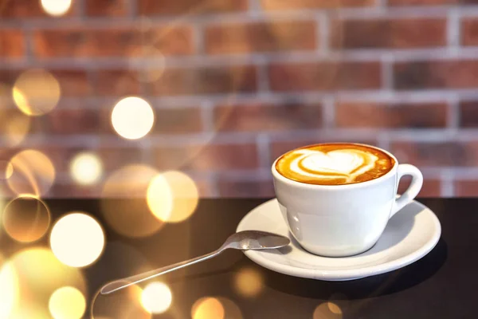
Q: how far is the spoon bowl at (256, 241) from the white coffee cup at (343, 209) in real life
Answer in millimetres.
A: roughly 76 millimetres
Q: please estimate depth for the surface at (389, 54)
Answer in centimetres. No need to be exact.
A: Roughly 89 centimetres.
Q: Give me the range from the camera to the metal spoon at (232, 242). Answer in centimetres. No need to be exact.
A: It's about 67 centimetres away.
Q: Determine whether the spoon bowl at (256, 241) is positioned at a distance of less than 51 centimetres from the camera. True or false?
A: False.
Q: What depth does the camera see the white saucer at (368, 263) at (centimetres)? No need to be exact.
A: Somewhere near 65 centimetres.
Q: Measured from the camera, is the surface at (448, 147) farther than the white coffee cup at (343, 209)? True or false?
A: True.
